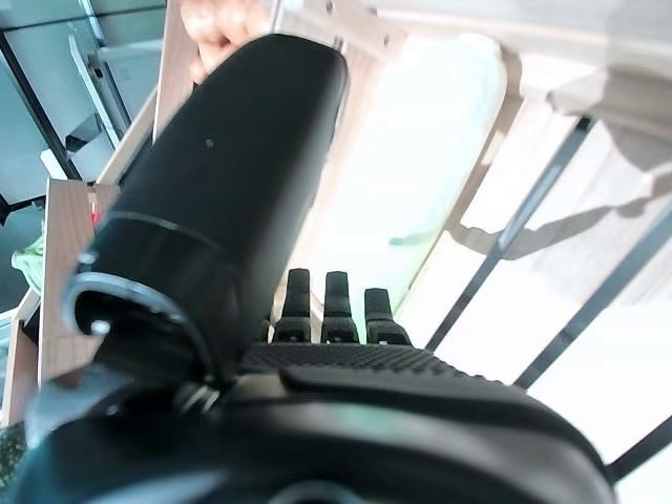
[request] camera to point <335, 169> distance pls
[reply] ~406 millimeters.
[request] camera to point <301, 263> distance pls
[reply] ~471 millimeters.
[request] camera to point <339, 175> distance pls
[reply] ~409 millimeters.
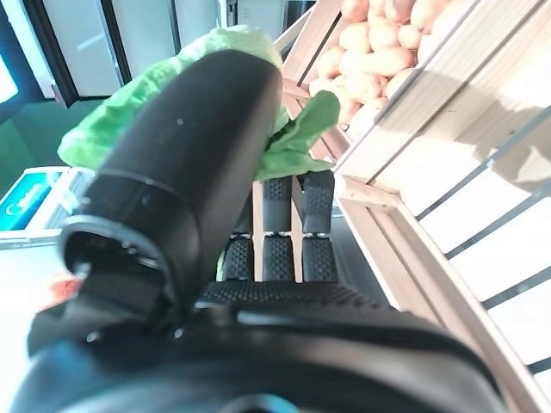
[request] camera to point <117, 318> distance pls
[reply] ~49 millimeters.
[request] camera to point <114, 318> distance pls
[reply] ~49 millimeters.
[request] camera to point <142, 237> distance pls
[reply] ~47 millimeters.
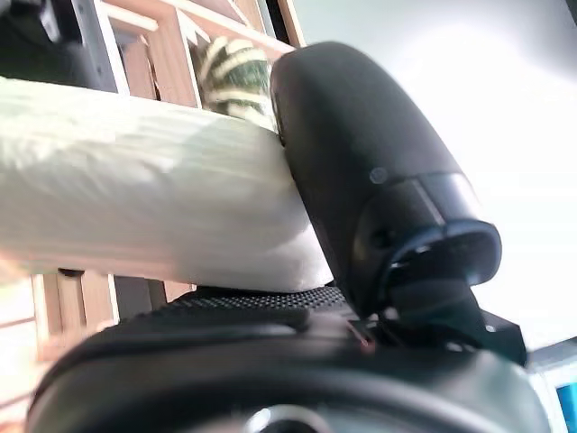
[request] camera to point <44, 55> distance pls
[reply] ~148 millimeters.
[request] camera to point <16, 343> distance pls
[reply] ~359 millimeters.
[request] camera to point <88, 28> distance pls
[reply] ~159 millimeters.
